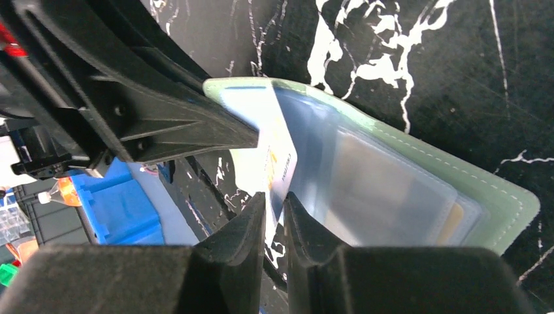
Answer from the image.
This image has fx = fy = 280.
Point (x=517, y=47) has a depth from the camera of 8 cm.
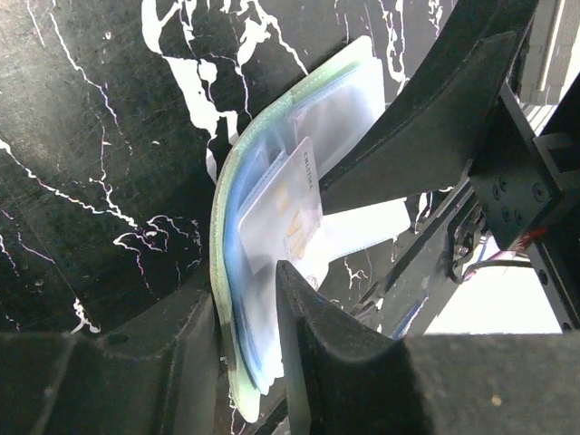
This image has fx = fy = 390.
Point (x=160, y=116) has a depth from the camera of 12 cm.
